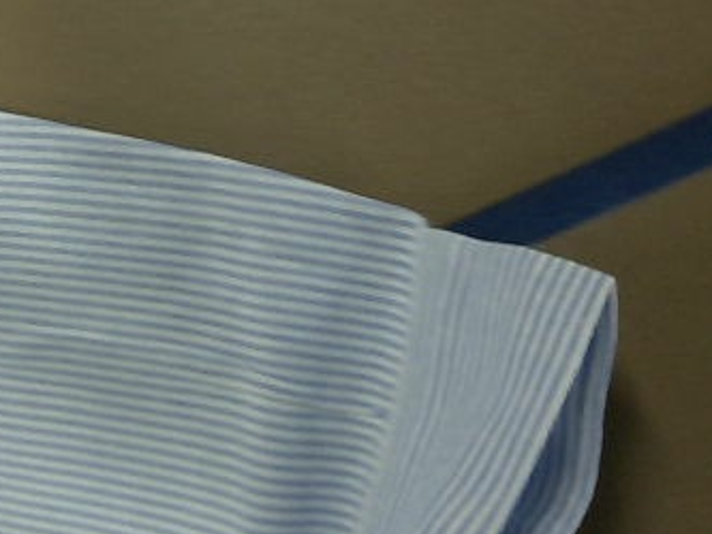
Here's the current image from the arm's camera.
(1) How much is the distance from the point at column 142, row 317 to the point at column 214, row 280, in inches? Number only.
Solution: 0.7
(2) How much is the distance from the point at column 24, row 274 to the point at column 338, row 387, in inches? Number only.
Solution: 2.7
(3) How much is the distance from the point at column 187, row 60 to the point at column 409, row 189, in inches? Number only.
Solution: 2.0
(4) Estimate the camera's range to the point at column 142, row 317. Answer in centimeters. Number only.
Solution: 19.9
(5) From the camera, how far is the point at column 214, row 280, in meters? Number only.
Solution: 0.196
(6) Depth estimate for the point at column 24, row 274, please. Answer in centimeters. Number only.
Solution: 20.2
